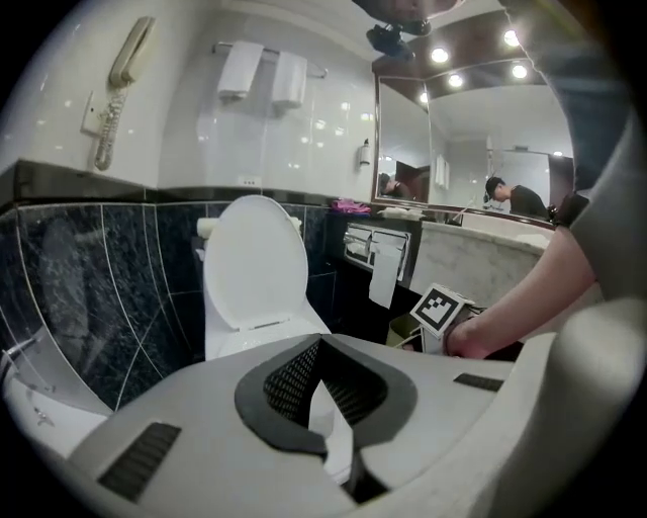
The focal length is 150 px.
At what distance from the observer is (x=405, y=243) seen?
1.509ft

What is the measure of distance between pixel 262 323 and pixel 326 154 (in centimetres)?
86.2

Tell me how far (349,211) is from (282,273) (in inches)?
16.95

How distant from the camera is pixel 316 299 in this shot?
97.8cm

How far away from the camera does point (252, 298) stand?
19.25 inches

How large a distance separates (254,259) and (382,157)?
1.04m

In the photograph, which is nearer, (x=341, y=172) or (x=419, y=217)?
(x=419, y=217)

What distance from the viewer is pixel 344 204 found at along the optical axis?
795 millimetres

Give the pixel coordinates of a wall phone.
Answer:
(120,85)

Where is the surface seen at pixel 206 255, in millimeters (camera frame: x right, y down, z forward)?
(-351, -4, 408)

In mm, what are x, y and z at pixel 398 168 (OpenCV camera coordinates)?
(541, -613, 907)

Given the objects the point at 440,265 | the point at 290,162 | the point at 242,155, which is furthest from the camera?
the point at 290,162

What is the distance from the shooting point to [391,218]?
495mm

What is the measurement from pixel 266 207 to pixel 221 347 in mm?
474

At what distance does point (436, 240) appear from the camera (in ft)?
1.22

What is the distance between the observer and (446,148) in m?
0.76

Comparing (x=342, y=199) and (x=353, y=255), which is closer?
(x=353, y=255)

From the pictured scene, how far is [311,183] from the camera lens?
0.75m
